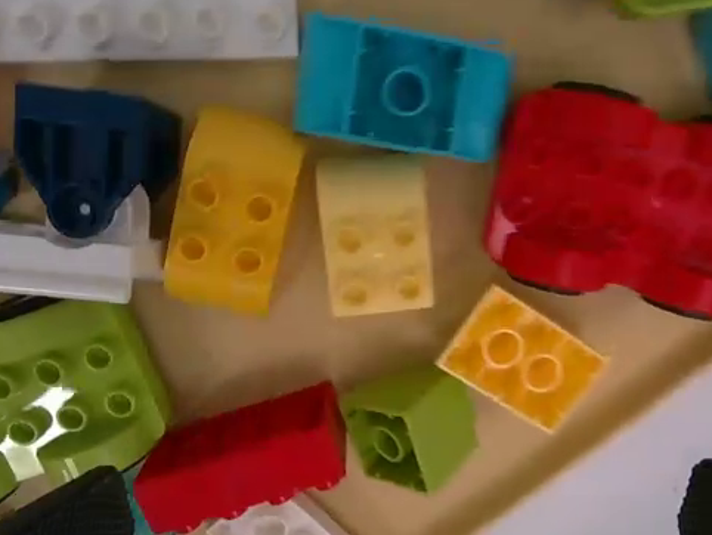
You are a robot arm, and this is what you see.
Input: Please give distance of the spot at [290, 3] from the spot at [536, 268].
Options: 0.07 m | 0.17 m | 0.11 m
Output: 0.11 m
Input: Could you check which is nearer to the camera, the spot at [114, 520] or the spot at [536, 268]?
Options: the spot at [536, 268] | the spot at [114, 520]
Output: the spot at [114, 520]
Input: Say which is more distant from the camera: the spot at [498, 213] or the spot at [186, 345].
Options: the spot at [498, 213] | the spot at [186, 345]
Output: the spot at [186, 345]
